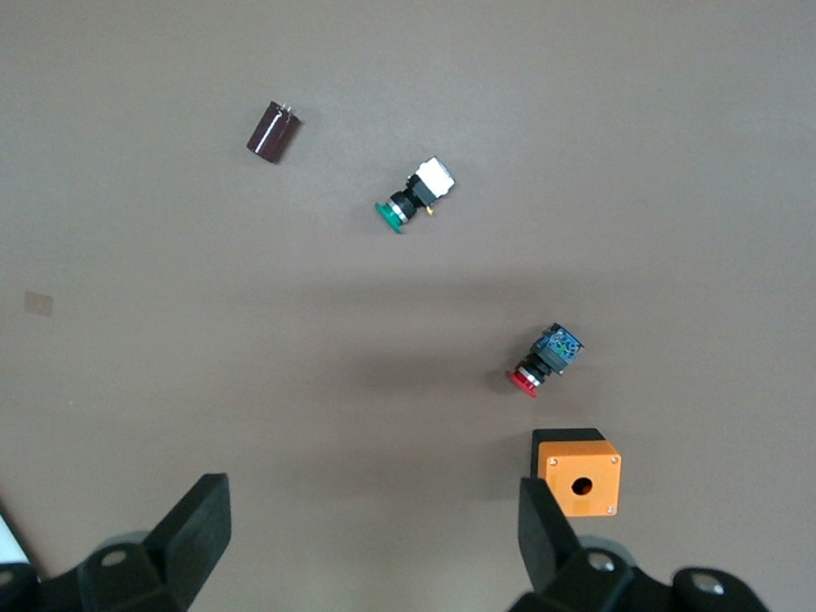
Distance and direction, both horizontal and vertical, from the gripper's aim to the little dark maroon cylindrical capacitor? Left: 116 mm, then up: 195 mm.
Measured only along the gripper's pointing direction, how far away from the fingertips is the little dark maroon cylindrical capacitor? 333 mm.
